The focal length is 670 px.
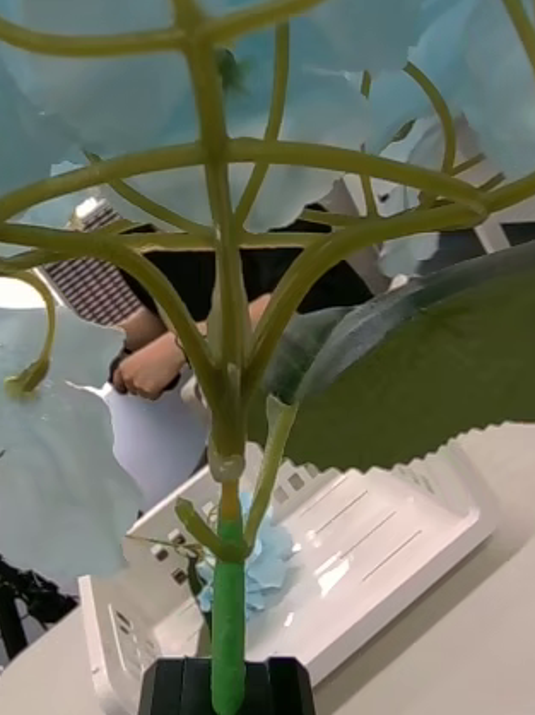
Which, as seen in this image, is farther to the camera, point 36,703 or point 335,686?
point 36,703

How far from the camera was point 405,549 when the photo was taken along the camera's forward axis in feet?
2.129

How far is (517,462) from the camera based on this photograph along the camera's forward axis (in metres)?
0.684

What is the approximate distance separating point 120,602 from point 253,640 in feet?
0.547

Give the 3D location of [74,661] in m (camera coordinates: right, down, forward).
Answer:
(-0.239, 0.376, 0.820)

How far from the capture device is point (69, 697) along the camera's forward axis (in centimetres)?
76.4

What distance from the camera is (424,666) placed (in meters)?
0.546

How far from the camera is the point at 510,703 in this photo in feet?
1.584

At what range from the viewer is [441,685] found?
524mm

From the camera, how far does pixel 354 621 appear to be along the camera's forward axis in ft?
1.854

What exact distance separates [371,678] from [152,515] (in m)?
0.309

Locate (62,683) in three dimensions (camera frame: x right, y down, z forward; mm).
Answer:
(-247, 393, 796)

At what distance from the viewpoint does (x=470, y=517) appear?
59.5 cm

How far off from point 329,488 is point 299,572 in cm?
12.3

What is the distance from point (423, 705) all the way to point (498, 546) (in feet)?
0.512

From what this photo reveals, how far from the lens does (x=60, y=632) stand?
89.7cm

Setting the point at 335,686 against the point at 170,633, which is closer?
the point at 335,686

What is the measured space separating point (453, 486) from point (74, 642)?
1.782ft

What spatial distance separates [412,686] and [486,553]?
13.6cm

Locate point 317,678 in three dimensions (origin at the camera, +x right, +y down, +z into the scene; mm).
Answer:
(40, 262, 557)
